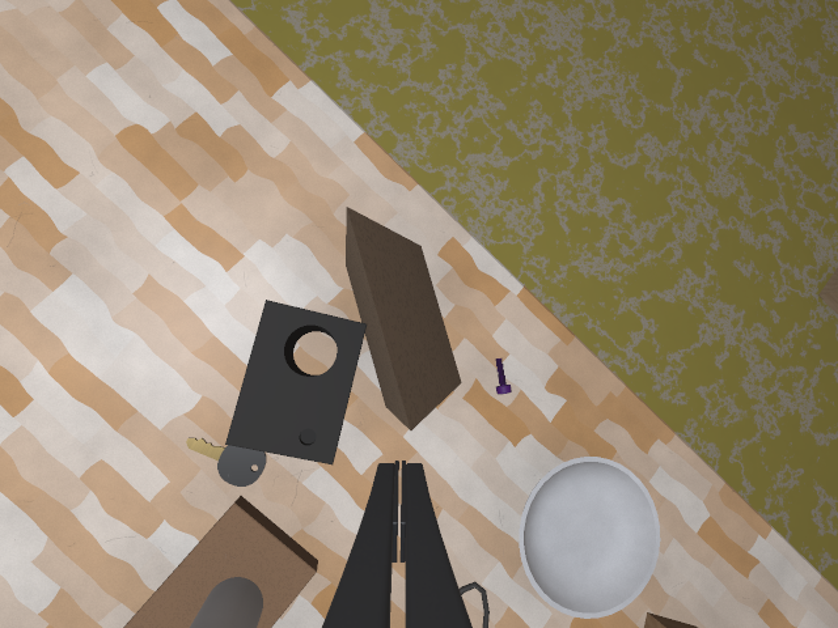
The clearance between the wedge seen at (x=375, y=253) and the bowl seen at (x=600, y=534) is 7.3 centimetres.
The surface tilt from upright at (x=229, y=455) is 89°.
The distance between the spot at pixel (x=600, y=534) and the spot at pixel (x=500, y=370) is 12.3 centimetres.
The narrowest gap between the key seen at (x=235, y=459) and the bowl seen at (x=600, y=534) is 15.2 centimetres.
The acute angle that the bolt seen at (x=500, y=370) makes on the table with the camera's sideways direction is 81°.
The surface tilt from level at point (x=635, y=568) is 54°.
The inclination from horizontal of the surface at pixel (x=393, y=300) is 64°.
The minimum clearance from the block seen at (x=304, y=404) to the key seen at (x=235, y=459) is 0.4 centimetres.
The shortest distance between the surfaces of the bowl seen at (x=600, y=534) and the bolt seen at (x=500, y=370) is 5.1 centimetres.
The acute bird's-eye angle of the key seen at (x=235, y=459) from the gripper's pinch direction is 24°.
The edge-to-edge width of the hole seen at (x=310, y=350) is 2.7 centimetres.
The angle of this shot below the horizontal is 78°.
